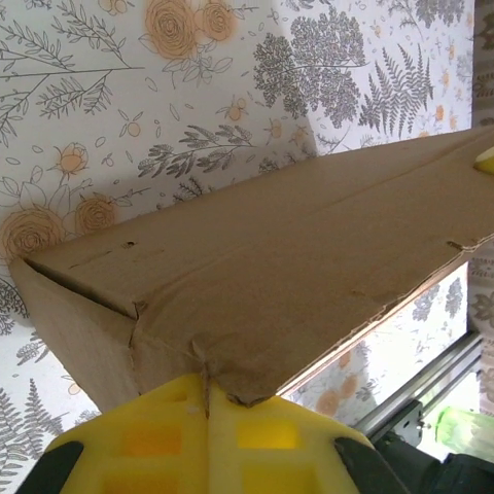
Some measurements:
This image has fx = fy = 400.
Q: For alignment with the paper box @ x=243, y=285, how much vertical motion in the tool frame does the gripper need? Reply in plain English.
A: 1.0 centimetres up relative to the gripper axis.
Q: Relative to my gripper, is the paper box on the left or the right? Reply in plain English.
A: Going by the photo, right.
